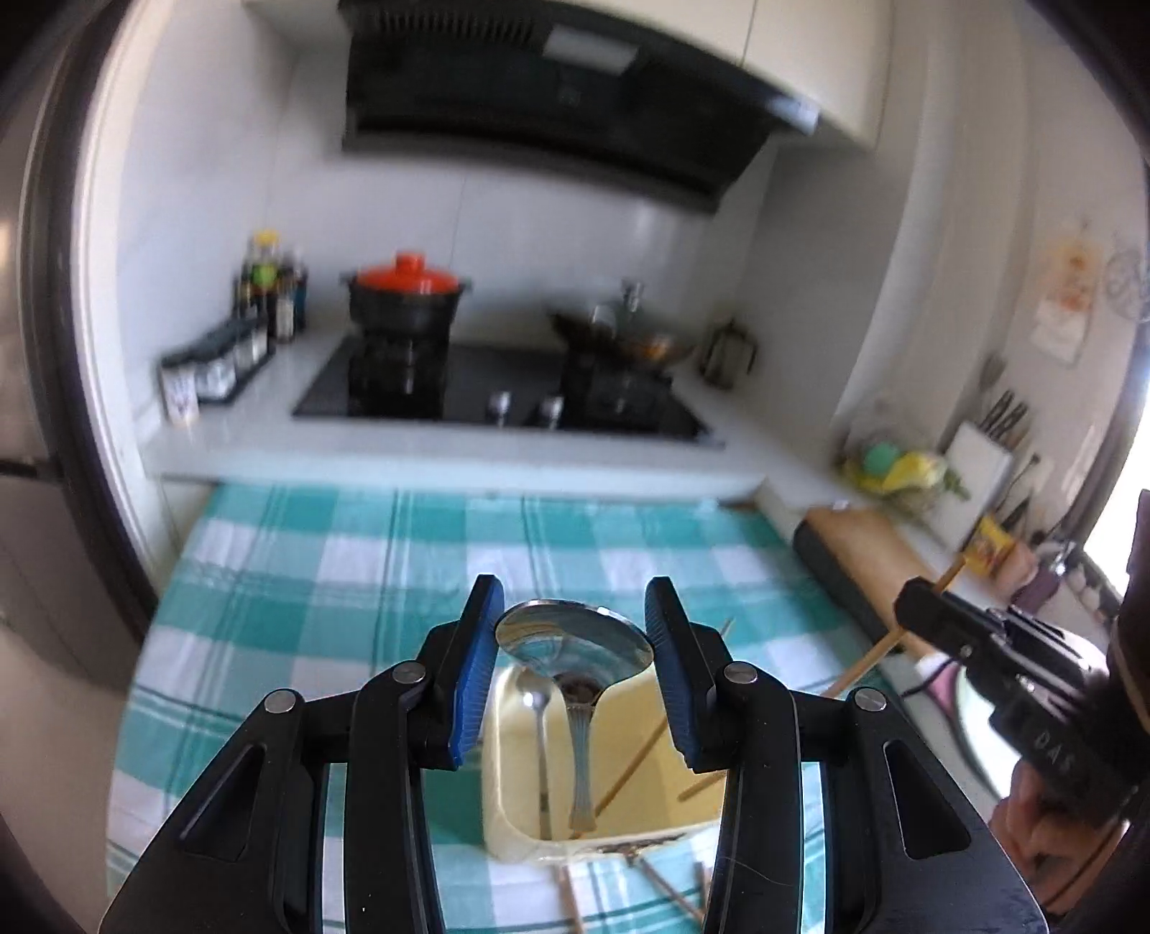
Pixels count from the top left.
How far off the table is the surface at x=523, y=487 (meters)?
Roughly 0.016 metres.
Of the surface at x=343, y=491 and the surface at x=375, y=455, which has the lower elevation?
The surface at x=343, y=491.
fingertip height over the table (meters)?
Roughly 0.282 metres.
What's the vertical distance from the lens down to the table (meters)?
Roughly 0.380 metres.
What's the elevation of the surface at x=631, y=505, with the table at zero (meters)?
Roughly 0.000 metres.
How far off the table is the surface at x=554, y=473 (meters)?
Roughly 0.040 metres.
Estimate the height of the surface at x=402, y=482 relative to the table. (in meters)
Roughly 0.015 metres.
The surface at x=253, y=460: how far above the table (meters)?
Roughly 0.038 metres.
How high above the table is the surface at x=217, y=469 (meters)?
Roughly 0.020 metres.
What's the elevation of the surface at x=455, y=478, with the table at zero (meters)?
Roughly 0.025 metres.
